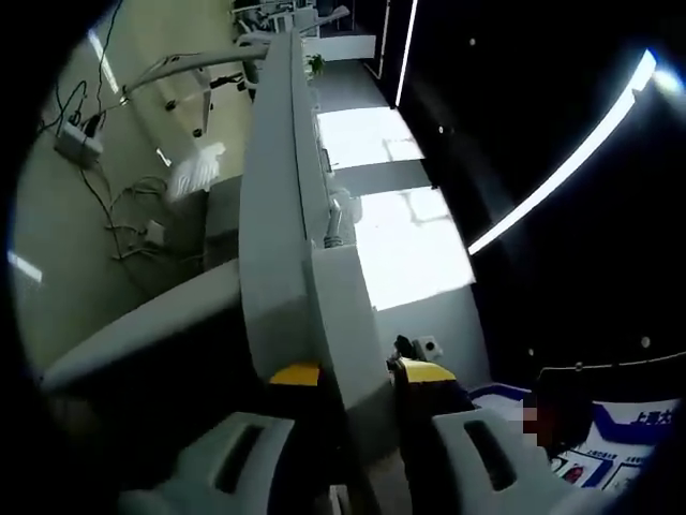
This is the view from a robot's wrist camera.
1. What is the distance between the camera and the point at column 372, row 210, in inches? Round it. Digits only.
135
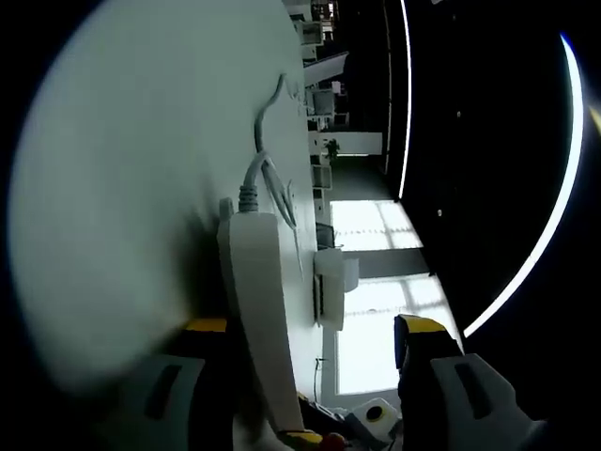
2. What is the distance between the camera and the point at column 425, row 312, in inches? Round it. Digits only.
96
